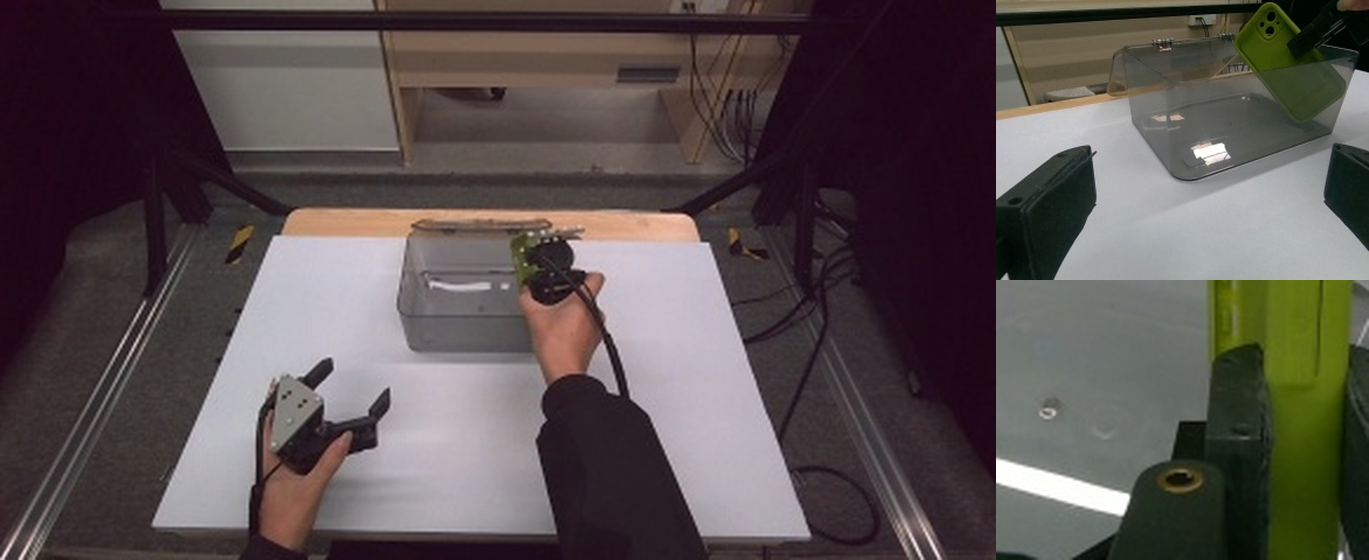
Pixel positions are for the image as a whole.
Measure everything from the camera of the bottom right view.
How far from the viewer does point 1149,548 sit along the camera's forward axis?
0.196 ft

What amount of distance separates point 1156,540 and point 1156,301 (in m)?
0.173

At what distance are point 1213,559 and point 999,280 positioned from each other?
20.6 cm

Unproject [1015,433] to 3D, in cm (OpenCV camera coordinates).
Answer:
(-5.9, 0.4, 21.0)

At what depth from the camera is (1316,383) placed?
0.082 metres

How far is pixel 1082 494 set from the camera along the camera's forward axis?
20.0 centimetres

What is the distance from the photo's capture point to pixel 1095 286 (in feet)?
0.750

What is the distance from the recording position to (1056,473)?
0.203 metres

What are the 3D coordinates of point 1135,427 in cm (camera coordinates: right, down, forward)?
(-1.6, 0.2, 20.6)

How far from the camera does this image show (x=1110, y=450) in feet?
0.669

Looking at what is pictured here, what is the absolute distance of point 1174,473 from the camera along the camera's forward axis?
7.2 centimetres

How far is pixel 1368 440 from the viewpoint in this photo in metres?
0.075

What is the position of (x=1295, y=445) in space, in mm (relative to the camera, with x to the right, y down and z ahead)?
(18, 4, 88)

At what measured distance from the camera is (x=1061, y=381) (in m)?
0.216
